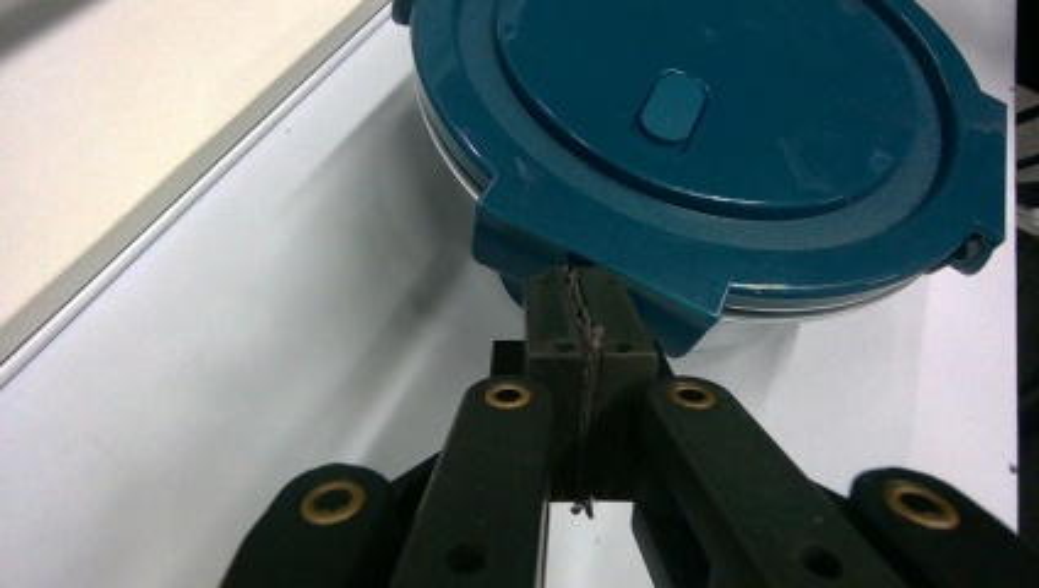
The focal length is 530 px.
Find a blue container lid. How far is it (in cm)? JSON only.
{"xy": [738, 150], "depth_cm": 10.3}
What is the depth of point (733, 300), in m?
0.091
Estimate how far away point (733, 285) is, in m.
0.090
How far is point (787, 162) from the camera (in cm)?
10.3
